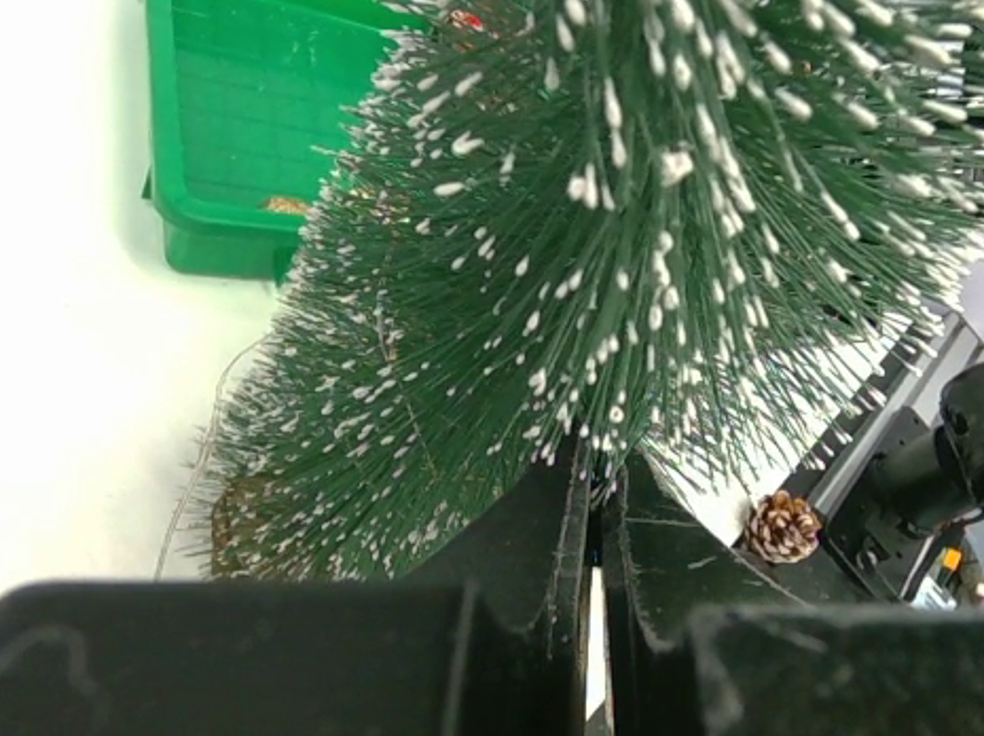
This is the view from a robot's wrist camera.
Bucketing x into two bins where bin 0 is the left half, which does the tree fall in, column 0 or column 1?
column 1

Pushing a blind up over this picture from the bottom, which disappears first: the pine cone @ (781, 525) or the tree?
the pine cone

With y growing downward, would a filter keeping objects whose y is smaller than the y of the pine cone keep the tree?
yes

If a grayscale depth render shows close things white and distant things black, which would be whiter, the pine cone or the tree?
the tree

For a grab at the centre of this view, which way would the grab be too far relative to the tree, left or right?
left

If you counted objects on each side of the photo's vertical midline, which side's count, right or left, would include the pine cone?
right

